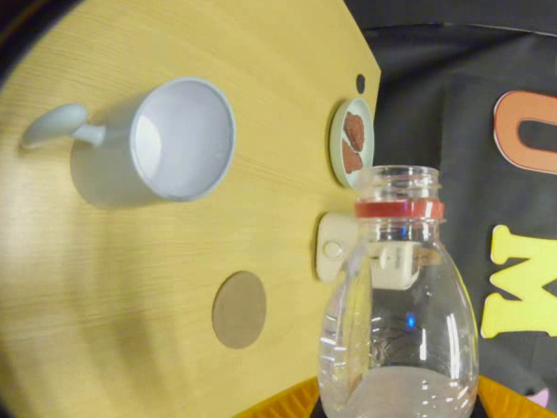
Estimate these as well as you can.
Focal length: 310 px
Prompt: How far from the camera would you say the coaster near column 239, row 310 is?
Response: ~36.1 cm

Prompt: From where the camera is, is the bottle near column 398, row 350 the more distant one compared to the small plate near column 352, row 142?
Response: No

Prompt: What is the depth value of the spot at column 400, row 283?
Response: ~8.7 cm

Prompt: the depth at the spot at column 325, row 238?
Response: ~49.3 cm

Prompt: What distance separates the spot at column 554, row 212 from the camera?
Response: ~57.3 cm

Prompt: Could you estimate how far the spot at column 324, row 121 is from the camera?
Response: ~53.5 cm

Prompt: Where along the depth axis is the spot at column 533, row 46, counting from the camera?
Response: ~59.4 cm

Prompt: Which has the larger distance to the camera, the spot at column 344, row 99 or the spot at column 425, row 132?
Response: The spot at column 425, row 132

